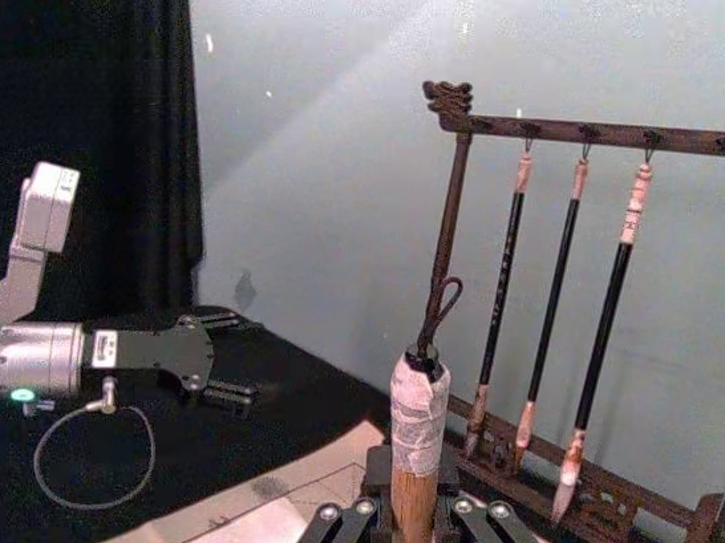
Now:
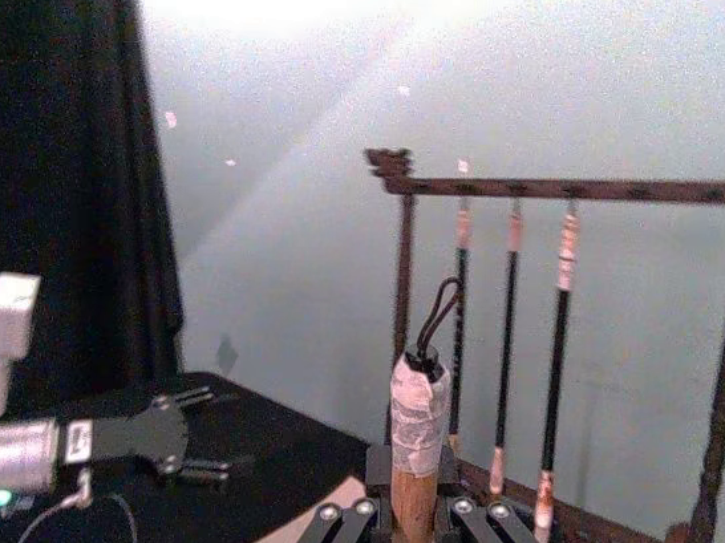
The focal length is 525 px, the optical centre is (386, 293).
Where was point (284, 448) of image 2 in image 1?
[303, 386]
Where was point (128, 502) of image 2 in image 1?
[147, 416]
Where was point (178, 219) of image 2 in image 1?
[208, 148]
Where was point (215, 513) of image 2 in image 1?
[233, 439]
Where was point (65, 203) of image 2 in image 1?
[95, 118]
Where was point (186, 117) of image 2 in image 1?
[226, 41]
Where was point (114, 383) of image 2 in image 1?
[129, 309]
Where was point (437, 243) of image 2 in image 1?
[489, 186]
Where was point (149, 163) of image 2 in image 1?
[183, 86]
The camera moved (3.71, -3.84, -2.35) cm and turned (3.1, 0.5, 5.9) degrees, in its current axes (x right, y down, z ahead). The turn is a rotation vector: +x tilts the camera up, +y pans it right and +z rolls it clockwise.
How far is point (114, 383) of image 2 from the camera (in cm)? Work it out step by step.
In image 1: (129, 309)
Lens distortion: small
Corrected for the turn = (129, 309) rotated by (-3.1, -0.5, -5.9) degrees = (127, 364)
Disparity in y = 364 - 383 = -19 px
Pixels from centre = 364 - 293 = 71 px
Depth = (focal length * move down - pixels from centre * move ahead) / disparity = (525 * (-3.84) - 71 * (-2.35)) / (-19) = (-2016 - (-166.85)) / (-19) = -1849.15 / (-19) = 97.3 cm
